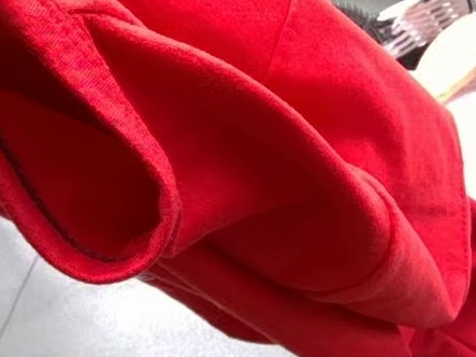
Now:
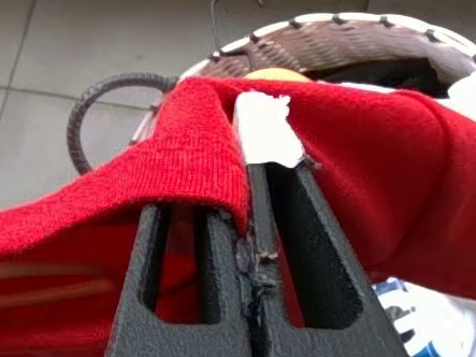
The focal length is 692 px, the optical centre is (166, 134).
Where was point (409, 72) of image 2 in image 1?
out of view
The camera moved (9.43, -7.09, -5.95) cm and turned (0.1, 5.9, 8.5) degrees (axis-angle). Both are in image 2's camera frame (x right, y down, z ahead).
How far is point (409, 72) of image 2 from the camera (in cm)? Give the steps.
In image 1: out of view, so can't triangulate
Depth ≈ 61.6 cm
